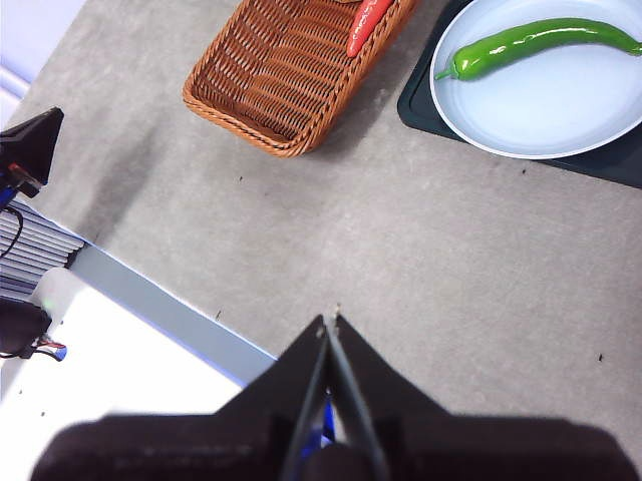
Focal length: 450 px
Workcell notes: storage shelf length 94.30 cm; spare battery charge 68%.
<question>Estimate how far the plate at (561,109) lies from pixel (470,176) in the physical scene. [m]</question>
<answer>Around 0.095m.</answer>
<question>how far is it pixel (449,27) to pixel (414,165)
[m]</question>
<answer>It comes to 0.138m.</answer>
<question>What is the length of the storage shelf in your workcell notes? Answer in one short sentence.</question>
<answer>The storage shelf is 94.30 cm long.</answer>
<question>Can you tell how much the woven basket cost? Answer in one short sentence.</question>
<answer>I can't tell the basket's price from the photo.</answer>
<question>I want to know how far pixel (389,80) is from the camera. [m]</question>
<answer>I'd estimate 0.487m.</answer>
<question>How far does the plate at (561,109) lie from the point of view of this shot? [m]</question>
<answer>Close to 0.402m.</answer>
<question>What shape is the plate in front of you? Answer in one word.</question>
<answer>Round</answer>
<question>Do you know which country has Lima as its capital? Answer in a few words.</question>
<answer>It's Peru.</answer>
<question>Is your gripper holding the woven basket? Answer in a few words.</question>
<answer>No, it isn't.</answer>
